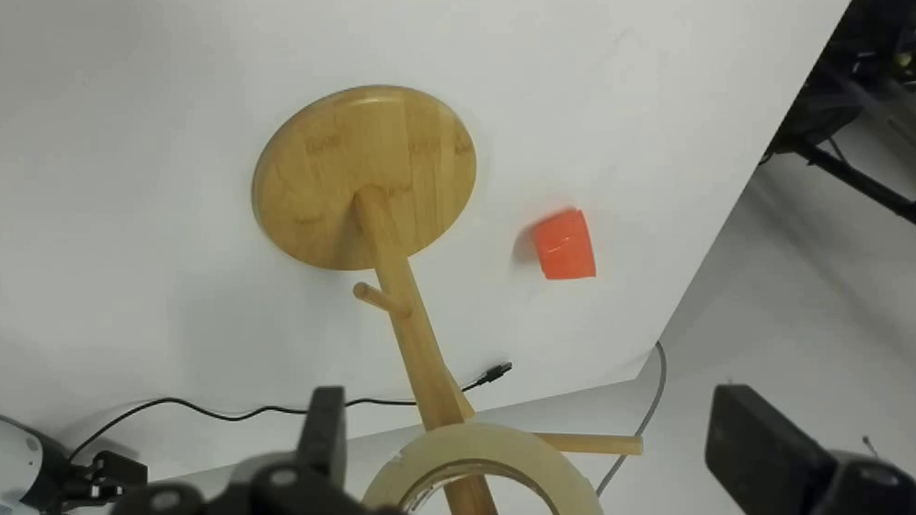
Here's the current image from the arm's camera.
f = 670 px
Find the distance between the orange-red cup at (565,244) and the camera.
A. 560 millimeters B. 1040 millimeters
A
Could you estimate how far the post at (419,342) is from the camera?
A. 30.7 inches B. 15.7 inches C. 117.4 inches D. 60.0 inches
B
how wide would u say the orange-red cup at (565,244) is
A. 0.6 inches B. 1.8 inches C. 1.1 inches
B
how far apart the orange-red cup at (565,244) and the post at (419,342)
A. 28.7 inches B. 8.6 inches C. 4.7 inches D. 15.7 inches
B
